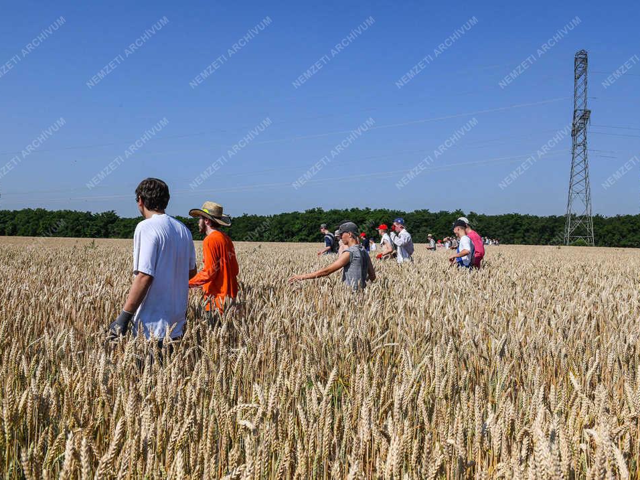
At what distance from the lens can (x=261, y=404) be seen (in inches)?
64.1

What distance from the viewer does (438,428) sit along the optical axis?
188 centimetres

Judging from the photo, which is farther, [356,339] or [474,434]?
[356,339]

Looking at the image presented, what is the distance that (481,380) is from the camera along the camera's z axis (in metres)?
2.72

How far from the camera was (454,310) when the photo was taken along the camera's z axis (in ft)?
14.0

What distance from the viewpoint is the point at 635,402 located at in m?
1.77

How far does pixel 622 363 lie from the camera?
2605mm

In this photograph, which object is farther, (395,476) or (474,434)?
(474,434)

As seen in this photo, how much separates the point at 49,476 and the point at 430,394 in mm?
1595

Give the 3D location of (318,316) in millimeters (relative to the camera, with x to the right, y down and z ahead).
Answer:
(-16, 706, 4390)

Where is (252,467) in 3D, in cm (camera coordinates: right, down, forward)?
(-18, 60, 127)

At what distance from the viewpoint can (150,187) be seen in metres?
3.04

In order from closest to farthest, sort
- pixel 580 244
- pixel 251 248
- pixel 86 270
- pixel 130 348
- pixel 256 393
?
1. pixel 256 393
2. pixel 130 348
3. pixel 86 270
4. pixel 251 248
5. pixel 580 244

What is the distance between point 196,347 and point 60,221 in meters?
52.4

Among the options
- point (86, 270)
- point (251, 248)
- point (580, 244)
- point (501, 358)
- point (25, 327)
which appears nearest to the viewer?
point (501, 358)

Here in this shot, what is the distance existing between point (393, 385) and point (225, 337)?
4.60 ft

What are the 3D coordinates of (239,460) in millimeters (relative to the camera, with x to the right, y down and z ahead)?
(-307, 840, 1820)

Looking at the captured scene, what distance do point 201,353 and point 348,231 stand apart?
103 inches

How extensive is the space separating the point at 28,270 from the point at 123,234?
44.7 m

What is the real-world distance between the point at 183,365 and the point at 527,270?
8.36 m

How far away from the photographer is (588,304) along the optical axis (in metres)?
4.58

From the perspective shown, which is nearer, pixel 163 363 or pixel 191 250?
pixel 163 363

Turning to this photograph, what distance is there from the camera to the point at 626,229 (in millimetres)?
49085
